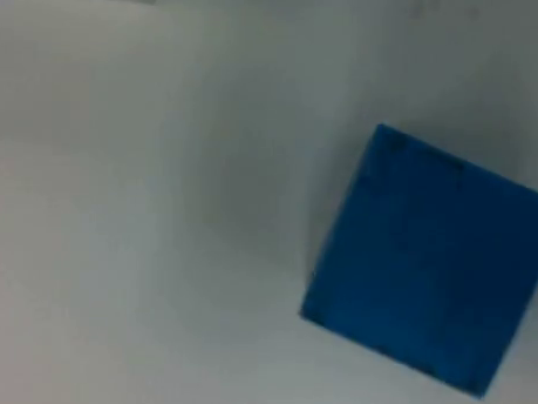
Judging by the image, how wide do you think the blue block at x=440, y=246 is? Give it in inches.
Probably around 1.9 in.
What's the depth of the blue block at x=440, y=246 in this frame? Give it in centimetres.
About 16.5 cm from the camera.
